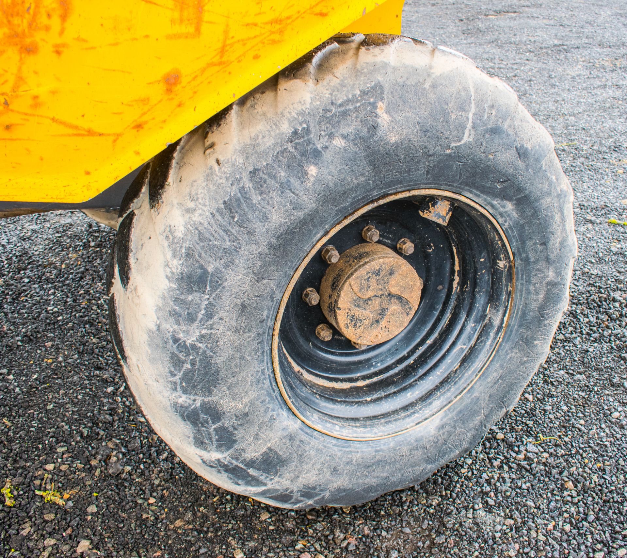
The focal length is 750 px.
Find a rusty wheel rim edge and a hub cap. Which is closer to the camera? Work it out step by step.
Rusty wheel rim edge: pixel (323, 240), depth ~ 131.0 cm
Hub cap: pixel (370, 294), depth ~ 149.3 cm
Depths: 131.0 < 149.3
Closer: rusty wheel rim edge
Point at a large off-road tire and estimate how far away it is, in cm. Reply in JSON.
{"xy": [278, 226], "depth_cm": 123.5}
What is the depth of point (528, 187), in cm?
141.3
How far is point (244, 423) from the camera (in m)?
1.369
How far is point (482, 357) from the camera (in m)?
1.623
